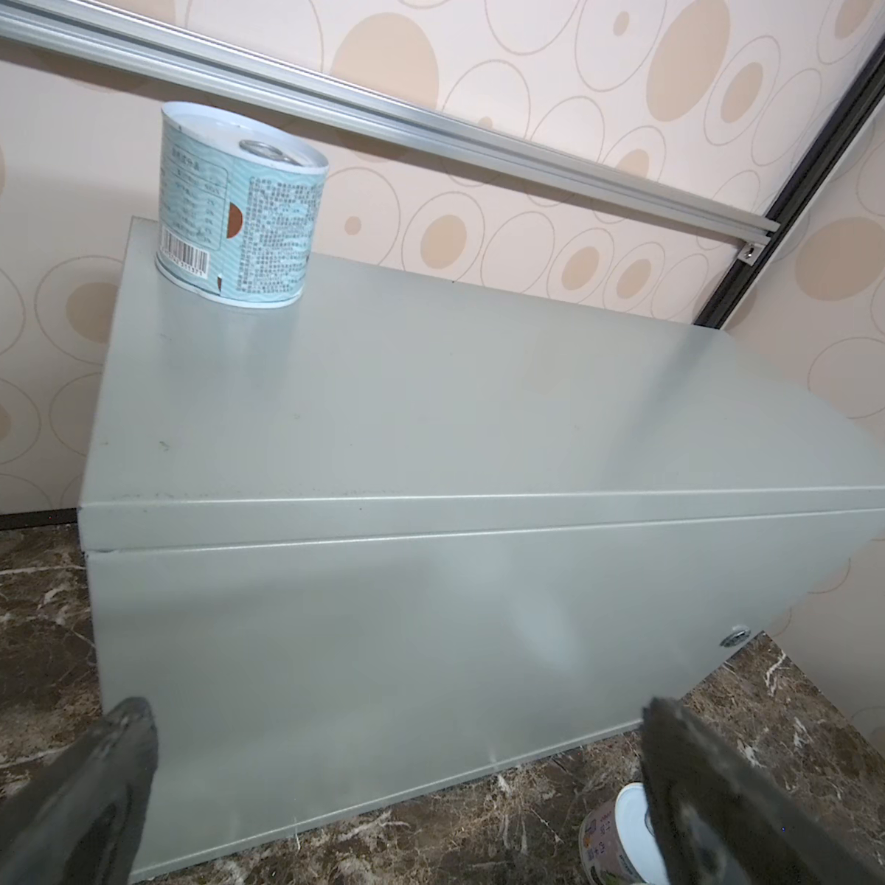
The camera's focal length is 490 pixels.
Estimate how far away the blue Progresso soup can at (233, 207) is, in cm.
20.9
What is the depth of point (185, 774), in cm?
26.0
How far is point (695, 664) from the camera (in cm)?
45.7
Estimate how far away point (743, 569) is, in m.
0.34
